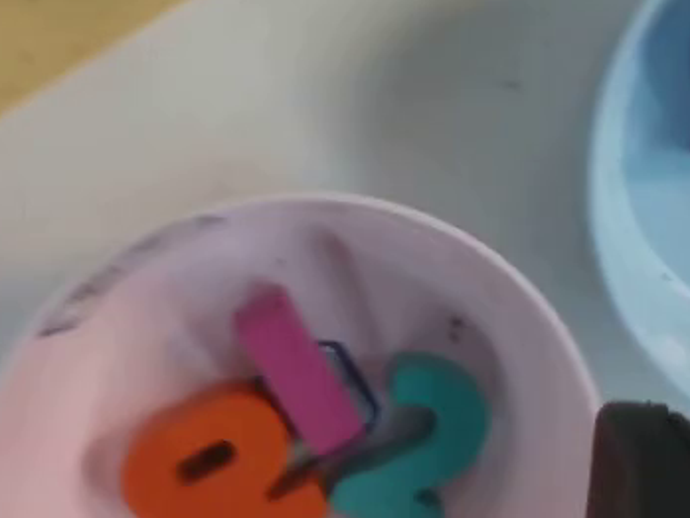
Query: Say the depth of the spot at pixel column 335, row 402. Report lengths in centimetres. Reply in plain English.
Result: Relative to the camera, the spot at pixel column 335, row 402 sits at a depth of 25.5cm.
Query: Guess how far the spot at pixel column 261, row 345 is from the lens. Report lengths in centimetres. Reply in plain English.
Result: Judging by eye, the spot at pixel column 261, row 345 is 25.2cm from the camera.
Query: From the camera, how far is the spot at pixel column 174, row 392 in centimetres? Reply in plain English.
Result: The spot at pixel column 174, row 392 sits 26.5cm from the camera.
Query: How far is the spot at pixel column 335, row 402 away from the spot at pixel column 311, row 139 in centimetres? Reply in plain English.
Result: The straight-line distance between the spot at pixel column 335, row 402 and the spot at pixel column 311, row 139 is 5.7cm.
